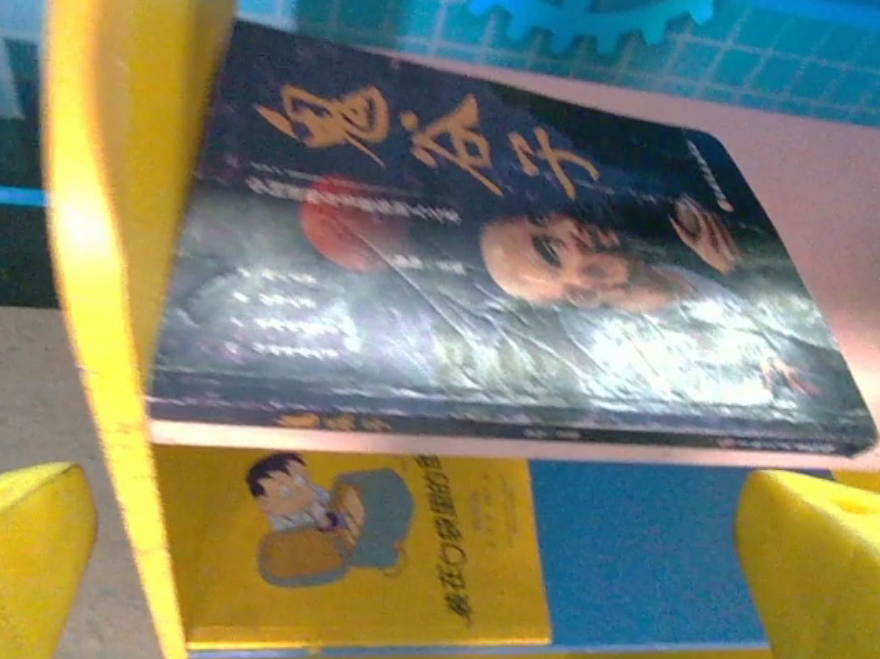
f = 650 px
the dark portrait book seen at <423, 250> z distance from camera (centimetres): 20
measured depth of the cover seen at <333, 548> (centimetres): 39
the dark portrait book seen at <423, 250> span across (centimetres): 21
